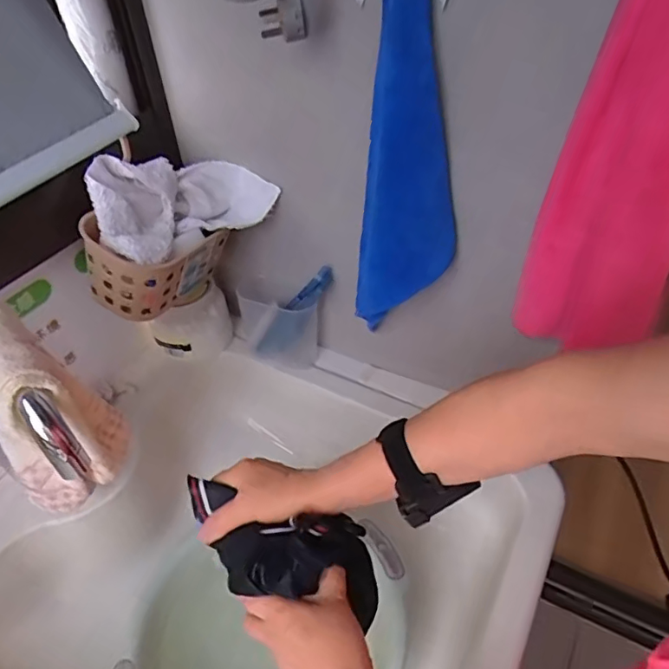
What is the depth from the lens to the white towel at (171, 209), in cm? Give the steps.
Opposite edges: (85, 183), (281, 191)
True size parallel to the image plane ≈ 23.4 cm
Size in the image = √((281 − 85)² + (191 − 183)²) = 196 px
Focal length ≈ 540 px
Distance from the camera = focal length × true size / size in the image = 540 × 23.4 / 196 = 64.5 cm
